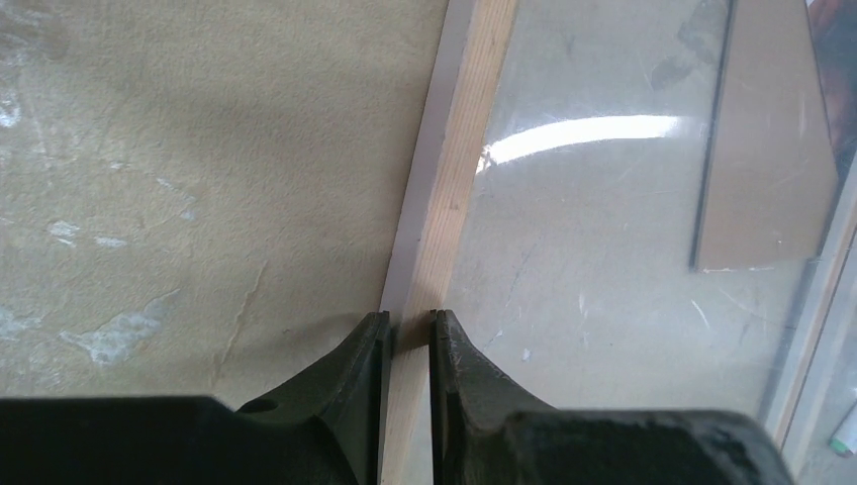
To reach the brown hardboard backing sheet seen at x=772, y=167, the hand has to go right.
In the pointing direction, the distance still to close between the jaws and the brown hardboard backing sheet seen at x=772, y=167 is 132 millimetres.
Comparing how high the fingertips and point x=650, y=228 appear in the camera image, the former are lower.
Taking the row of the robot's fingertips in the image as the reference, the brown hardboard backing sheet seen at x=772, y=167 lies above it.
